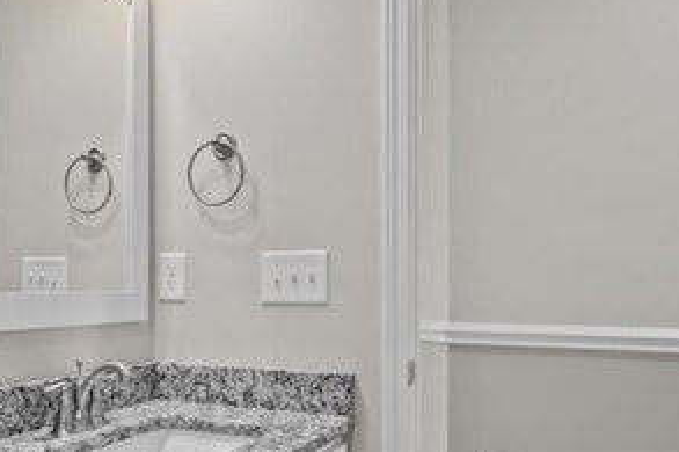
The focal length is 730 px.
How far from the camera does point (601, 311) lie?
2.83 metres

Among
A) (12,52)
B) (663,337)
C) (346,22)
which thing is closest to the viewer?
(12,52)

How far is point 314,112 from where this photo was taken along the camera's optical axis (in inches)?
70.8

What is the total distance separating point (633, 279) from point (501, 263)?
17.7 inches

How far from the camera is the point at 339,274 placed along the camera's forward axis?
175 cm

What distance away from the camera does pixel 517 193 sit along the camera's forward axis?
9.82 feet

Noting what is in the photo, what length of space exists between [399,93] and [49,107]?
79 cm

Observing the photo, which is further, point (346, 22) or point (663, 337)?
point (663, 337)

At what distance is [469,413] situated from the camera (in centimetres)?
294

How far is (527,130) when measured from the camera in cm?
300

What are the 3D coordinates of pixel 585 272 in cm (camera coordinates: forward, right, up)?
(287, 87, -18)

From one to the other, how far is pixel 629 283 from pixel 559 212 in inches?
13.8

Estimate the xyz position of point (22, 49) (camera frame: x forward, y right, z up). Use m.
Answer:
(1.53, -0.68, 0.38)

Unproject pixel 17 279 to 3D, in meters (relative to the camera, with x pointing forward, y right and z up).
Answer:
(1.45, -0.68, -0.11)

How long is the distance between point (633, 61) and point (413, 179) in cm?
150

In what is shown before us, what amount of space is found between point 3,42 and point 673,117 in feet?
7.44

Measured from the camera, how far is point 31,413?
1398 millimetres

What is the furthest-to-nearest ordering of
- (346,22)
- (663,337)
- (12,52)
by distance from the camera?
(663,337)
(346,22)
(12,52)

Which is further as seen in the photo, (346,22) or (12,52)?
(346,22)

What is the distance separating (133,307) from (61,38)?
669 millimetres

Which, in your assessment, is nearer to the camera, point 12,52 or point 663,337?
point 12,52

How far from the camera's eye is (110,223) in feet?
5.76

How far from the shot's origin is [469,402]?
9.67ft
